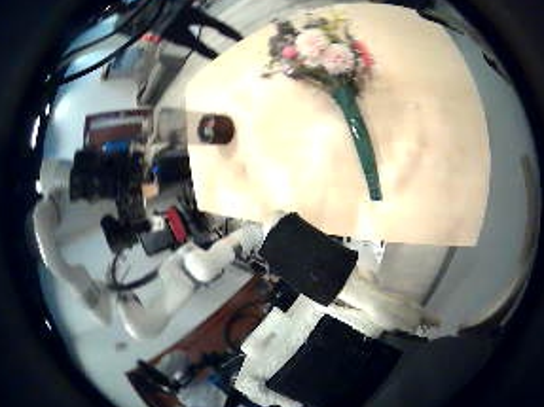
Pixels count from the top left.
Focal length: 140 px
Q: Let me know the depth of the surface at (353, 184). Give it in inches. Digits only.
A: 13.0
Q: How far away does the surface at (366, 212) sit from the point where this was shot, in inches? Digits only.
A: 13.0
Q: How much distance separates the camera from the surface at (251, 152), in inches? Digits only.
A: 18.7
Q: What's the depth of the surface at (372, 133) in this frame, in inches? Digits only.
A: 10.6
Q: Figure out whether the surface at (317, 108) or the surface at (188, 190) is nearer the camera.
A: surface at (317, 108)
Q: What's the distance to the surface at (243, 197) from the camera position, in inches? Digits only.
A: 22.0
